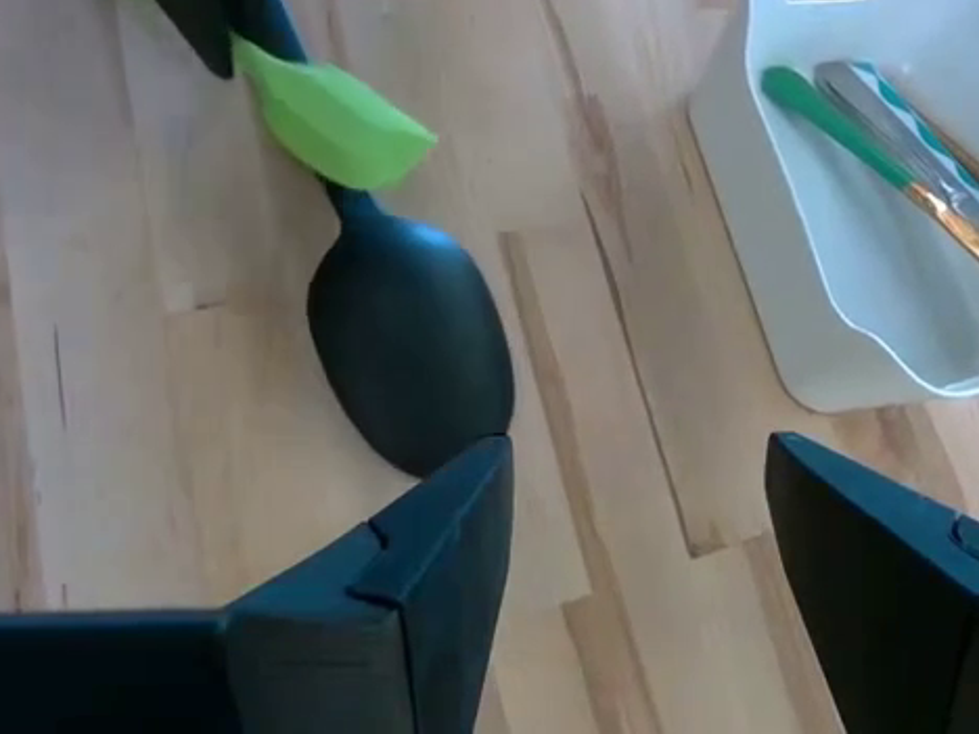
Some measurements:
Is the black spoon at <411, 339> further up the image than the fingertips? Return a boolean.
True.
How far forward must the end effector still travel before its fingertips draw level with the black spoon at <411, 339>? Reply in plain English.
5.5 inches ahead.
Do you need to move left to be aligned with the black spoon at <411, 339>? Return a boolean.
True
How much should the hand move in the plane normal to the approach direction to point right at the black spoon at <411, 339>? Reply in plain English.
Move the gripper 3.0 inches to the left and 1.1 inches down.
